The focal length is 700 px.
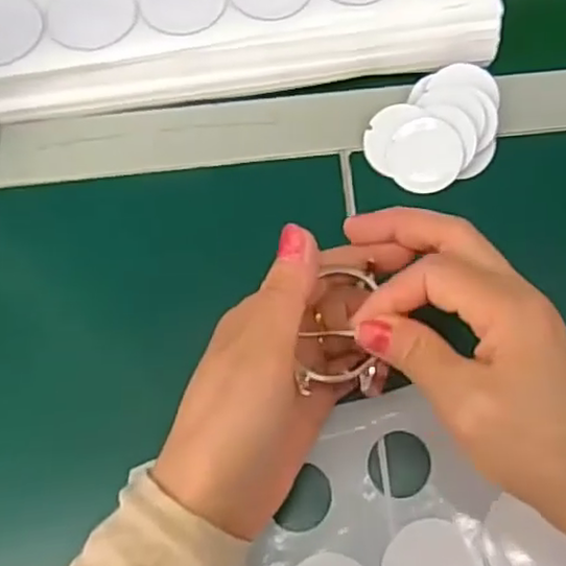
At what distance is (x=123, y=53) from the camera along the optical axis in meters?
0.359

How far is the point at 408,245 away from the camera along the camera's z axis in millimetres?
279

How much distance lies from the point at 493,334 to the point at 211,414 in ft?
0.339

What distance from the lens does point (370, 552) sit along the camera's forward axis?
0.311 metres

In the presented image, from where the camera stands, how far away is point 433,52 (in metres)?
0.368

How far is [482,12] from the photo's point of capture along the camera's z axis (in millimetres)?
354

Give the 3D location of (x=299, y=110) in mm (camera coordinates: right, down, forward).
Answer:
(11, -96, 381)

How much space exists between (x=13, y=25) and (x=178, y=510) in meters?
0.256

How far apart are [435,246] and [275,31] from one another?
0.519 feet

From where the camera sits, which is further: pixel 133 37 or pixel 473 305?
pixel 133 37

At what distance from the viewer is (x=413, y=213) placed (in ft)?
0.912

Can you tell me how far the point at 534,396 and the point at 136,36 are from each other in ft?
0.863

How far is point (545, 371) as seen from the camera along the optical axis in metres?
0.236

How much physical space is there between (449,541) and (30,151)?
0.292 m

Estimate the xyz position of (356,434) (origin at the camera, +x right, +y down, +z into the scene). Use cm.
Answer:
(3.6, 6.8, 32.3)

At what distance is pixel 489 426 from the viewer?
23.3cm

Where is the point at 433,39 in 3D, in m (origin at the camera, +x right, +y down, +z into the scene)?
(0.084, -0.133, 0.362)

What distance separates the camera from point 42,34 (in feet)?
1.195

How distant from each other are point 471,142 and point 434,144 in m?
0.019
